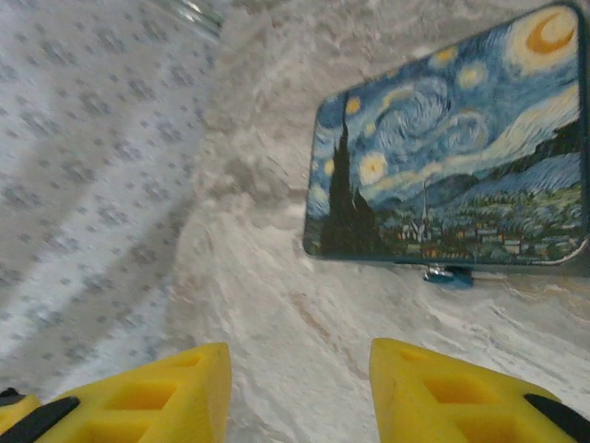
- the spot at [442, 277] range from camera: 23.4 cm
- Euclidean distance the spot at [565, 332] to the spot at [430, 277]: 7.9 cm
- estimated 3D distance, the spot at [270, 89] to the spot at [181, 98]: 27.8 cm
- 3D dist the spot at [133, 27] to the spot at [369, 304]: 63.6 cm
- which nearer the spot at [430, 277] vs the spot at [270, 89]: The spot at [430, 277]
- depth diff the spot at [369, 304] - the spot at [565, 332]: 10.3 cm
- lens-to-spot at [181, 98] distance: 69.5 cm
- viewer distance to the spot at [133, 27]: 63.4 cm
